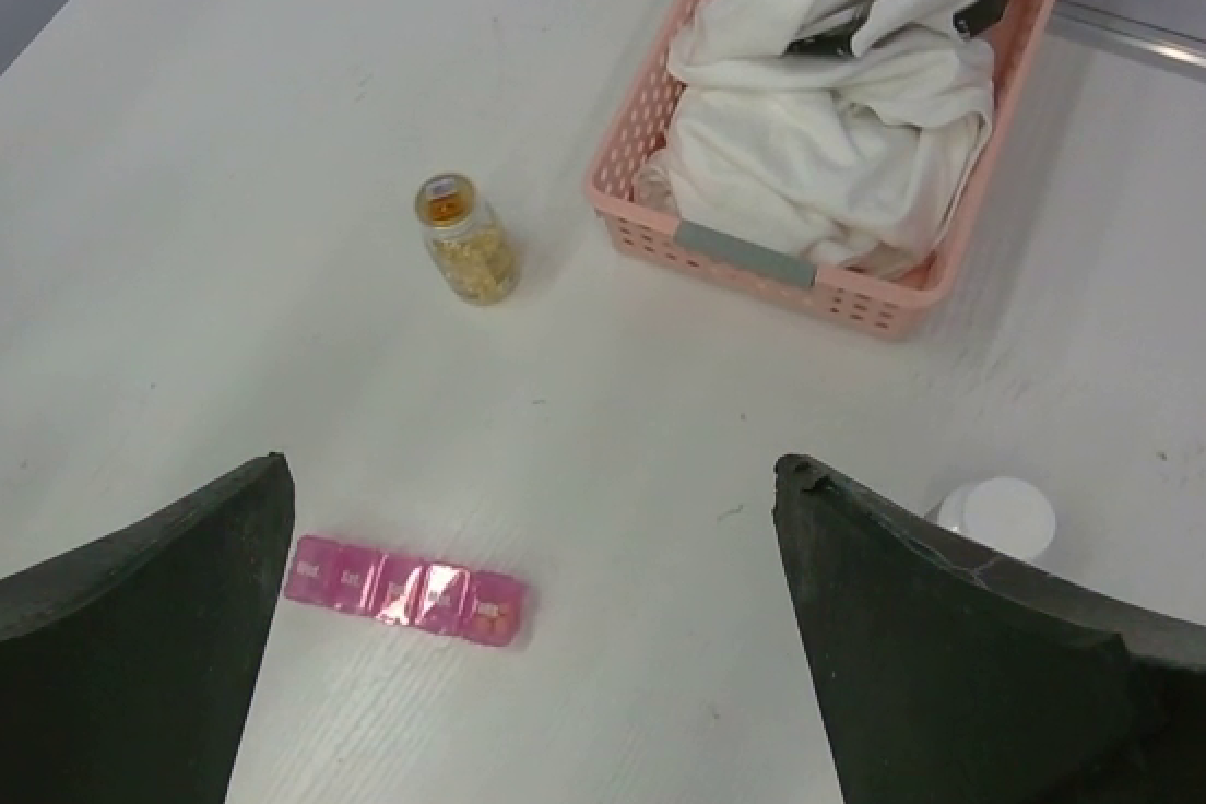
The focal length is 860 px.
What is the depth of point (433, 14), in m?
0.67
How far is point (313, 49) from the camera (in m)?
0.69
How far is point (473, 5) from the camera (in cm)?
66.9
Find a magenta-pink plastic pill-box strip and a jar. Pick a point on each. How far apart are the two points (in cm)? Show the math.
Magenta-pink plastic pill-box strip: at (350, 580), depth ~ 50.1 cm
Jar: at (466, 241), depth ~ 50.6 cm
Gap across the image ~ 21.1 cm
Depth gap = 50.6 - 50.1 = 0.5 cm
Distance = sqrt(gap across the image**2 + depth gap**2) = sqrt(21.1**2 + 0.5**2) = 21.1 cm
